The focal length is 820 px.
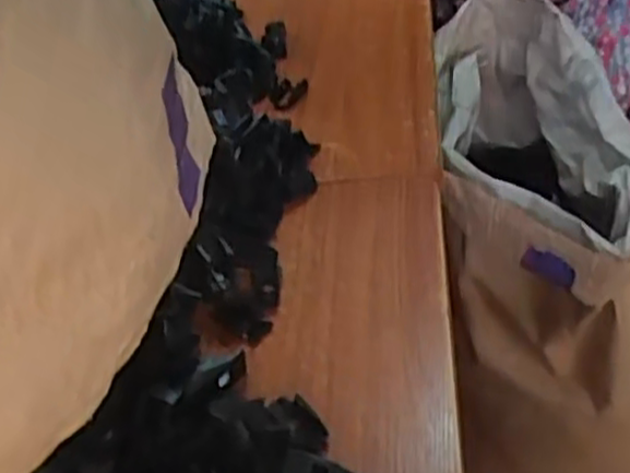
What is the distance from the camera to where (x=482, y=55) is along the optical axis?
3.137ft

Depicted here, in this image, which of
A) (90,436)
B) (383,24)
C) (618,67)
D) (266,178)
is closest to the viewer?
(90,436)

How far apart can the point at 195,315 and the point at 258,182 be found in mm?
144

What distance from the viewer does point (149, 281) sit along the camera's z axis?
44.6cm

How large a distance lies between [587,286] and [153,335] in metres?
0.370

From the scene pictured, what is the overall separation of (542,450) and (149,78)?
0.643 m

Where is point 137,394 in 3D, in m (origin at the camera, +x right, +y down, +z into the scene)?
(-0.094, 0.083, 0.442)

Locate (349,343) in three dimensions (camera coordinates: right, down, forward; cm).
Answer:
(2.1, 6.3, 48.3)

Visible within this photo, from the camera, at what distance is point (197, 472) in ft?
1.322

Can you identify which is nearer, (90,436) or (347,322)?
(90,436)

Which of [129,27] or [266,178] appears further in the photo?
[266,178]

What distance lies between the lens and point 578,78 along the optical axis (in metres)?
0.861

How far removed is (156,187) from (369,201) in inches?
7.74

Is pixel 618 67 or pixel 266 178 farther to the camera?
pixel 618 67

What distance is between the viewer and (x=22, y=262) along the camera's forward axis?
14.62 inches

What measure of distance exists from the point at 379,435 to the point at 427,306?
11.0 cm

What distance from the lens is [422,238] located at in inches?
22.43

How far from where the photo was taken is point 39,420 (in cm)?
39.2

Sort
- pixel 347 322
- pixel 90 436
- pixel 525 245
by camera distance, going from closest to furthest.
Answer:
pixel 90 436, pixel 347 322, pixel 525 245

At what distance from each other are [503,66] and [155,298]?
665 mm

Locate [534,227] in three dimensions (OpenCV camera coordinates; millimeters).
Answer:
(186, -7, 682)

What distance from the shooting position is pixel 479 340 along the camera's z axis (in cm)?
77.2

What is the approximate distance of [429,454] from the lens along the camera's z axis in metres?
0.419
